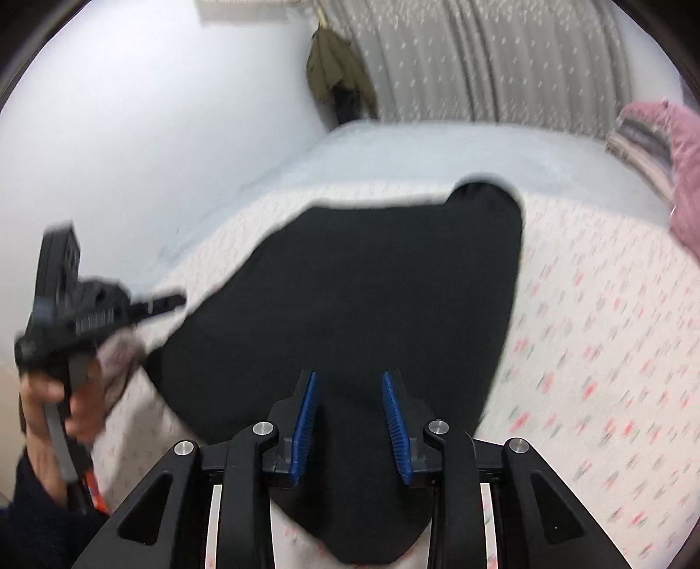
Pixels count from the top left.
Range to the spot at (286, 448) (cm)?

6.9 centimetres

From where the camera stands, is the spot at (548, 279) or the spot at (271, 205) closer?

the spot at (548, 279)

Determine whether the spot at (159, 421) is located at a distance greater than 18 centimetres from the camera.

yep

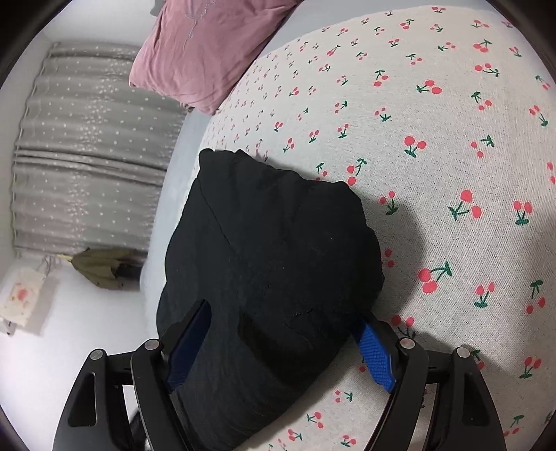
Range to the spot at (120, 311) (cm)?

183.0 centimetres

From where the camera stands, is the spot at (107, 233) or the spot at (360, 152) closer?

the spot at (360, 152)

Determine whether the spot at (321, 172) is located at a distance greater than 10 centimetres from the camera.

yep

